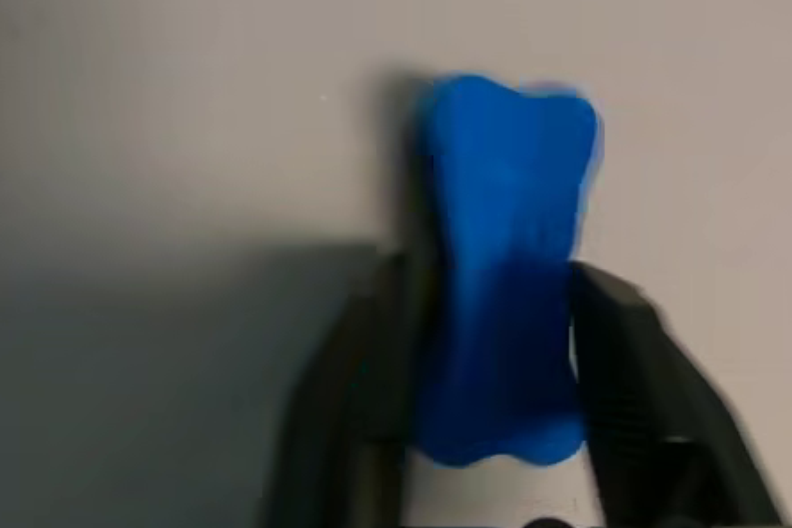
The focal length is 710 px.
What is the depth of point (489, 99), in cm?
14.0
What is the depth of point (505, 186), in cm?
13.9
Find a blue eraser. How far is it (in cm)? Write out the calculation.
Location: (505, 261)
Endpoints: (485, 459), (504, 87)
Size in the image = √((504 − 485)² + (459 − 87)²) = 372 px
Real size ≈ 7.2 cm
Distance = focal length × real size / size in the image = 710 × 7.2 / 372 = 13.7 cm
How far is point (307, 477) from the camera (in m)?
0.076
